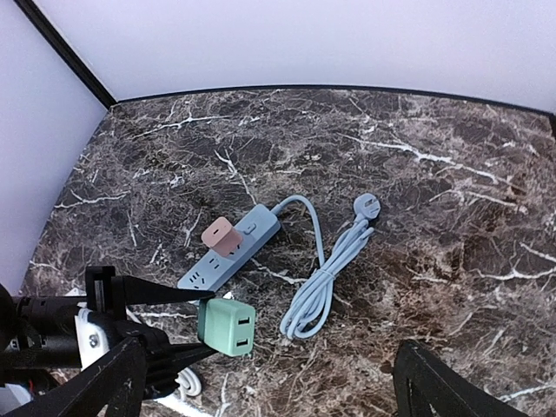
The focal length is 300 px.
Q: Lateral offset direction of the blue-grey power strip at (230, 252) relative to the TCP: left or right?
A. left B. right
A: A. left
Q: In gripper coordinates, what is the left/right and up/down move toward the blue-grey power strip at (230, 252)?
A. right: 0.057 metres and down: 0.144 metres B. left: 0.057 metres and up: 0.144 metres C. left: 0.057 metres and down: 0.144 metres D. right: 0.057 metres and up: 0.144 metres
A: C. left: 0.057 metres and down: 0.144 metres
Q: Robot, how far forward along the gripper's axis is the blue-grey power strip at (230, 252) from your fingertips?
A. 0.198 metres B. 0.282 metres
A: B. 0.282 metres
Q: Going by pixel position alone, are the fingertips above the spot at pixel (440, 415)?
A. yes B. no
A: A. yes
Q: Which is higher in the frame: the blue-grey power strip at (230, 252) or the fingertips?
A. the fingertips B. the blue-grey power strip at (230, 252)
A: B. the blue-grey power strip at (230, 252)
